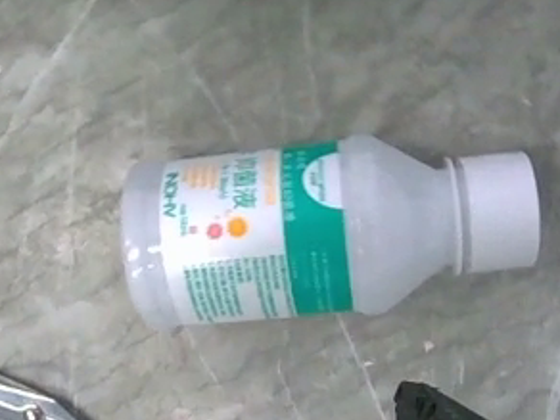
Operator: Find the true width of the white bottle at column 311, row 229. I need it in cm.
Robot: 4.1 centimetres
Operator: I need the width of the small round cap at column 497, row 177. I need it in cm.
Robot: 1.7 centimetres
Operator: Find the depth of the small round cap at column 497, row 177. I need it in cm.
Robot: 19.5 centimetres
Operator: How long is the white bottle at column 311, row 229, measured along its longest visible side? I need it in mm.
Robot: 98 millimetres
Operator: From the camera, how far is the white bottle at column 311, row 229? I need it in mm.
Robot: 196 millimetres
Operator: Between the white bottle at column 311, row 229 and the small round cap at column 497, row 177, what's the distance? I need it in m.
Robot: 0.045 metres
